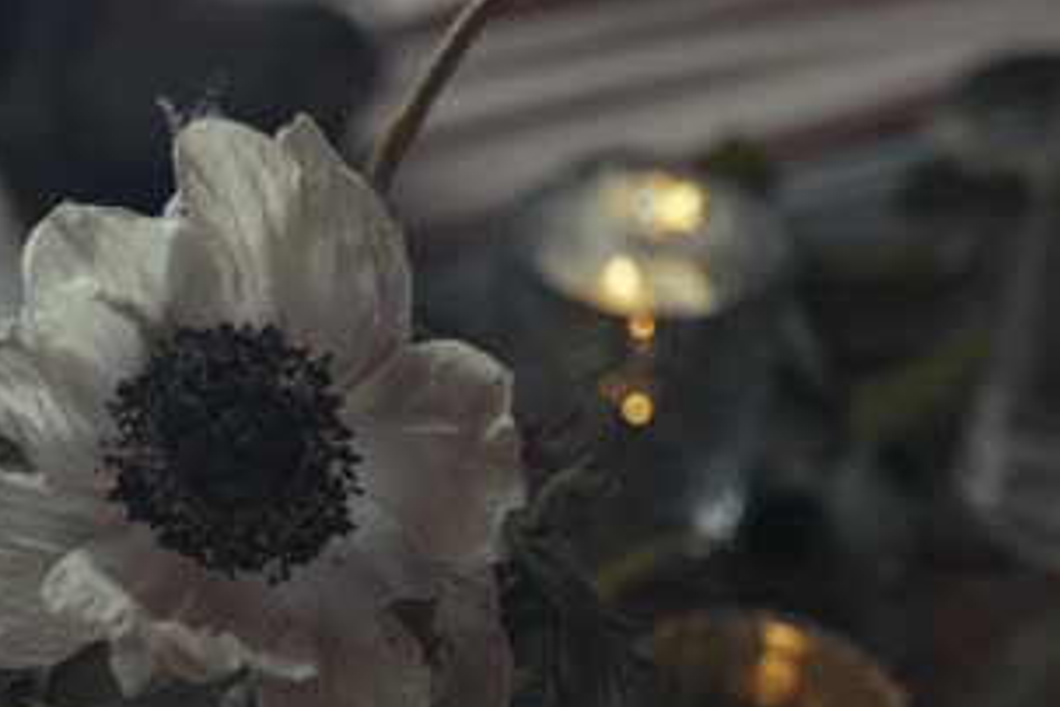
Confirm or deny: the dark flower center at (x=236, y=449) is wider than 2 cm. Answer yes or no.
Yes
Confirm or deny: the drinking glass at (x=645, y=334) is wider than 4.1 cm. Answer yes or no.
Yes
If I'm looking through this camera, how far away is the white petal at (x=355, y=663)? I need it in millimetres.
Roughly 358 mm.
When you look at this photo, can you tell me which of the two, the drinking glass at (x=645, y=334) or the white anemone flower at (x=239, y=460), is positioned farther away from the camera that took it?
The drinking glass is more distant.
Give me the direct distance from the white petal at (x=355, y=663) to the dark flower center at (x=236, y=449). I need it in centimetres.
Estimated: 3.2 cm.
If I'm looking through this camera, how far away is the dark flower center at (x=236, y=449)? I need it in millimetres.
Roughly 351 mm from the viewpoint.
